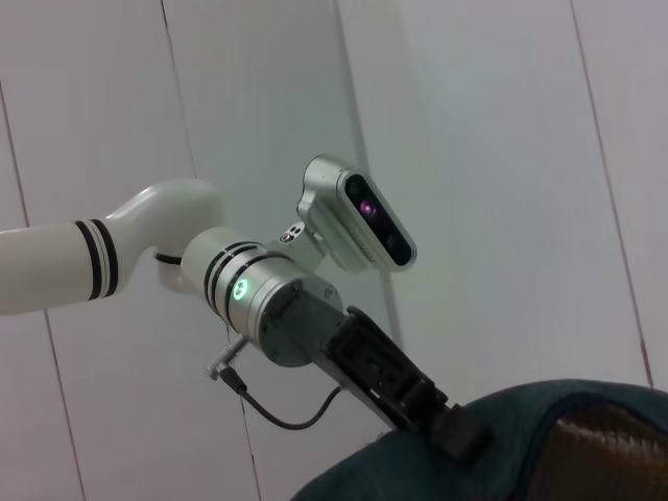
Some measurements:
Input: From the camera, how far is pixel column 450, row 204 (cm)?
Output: 95
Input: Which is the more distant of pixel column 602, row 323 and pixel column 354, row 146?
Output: pixel column 354, row 146
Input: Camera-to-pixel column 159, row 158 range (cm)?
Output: 131
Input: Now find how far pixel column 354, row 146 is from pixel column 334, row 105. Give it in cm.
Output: 9
